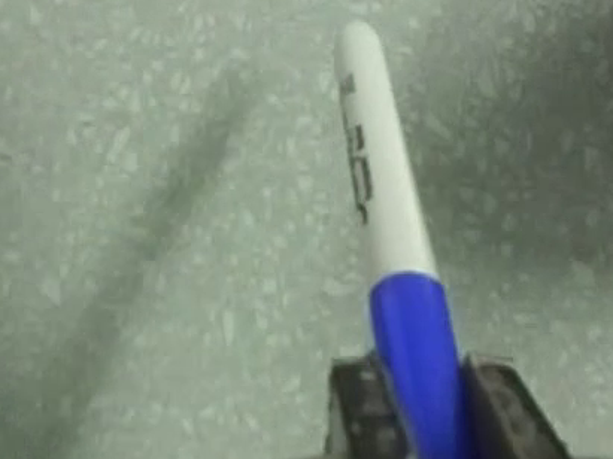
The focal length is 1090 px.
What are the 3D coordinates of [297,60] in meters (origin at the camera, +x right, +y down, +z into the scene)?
(-0.003, -0.043, 0.286)

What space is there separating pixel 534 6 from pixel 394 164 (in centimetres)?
10.4

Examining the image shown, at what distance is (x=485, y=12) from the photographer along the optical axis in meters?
0.28

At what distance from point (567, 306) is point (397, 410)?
153 mm

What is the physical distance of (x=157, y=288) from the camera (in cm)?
29.4

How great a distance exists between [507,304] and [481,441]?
0.456 feet

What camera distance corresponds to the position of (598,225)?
0.950 feet

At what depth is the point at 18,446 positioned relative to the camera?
0.987 ft

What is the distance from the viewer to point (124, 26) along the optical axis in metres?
0.29

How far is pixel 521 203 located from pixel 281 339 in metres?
0.07

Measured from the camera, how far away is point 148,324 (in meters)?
0.29

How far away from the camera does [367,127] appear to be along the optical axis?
207mm

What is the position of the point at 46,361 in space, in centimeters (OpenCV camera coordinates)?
(-7.2, 3.7, 29.8)

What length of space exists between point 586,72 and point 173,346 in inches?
5.06

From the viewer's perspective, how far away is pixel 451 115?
28.7 cm

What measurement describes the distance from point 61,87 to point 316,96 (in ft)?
0.22

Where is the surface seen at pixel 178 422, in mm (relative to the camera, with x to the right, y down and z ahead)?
(-36, 54, 299)

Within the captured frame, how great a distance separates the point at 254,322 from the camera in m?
0.29
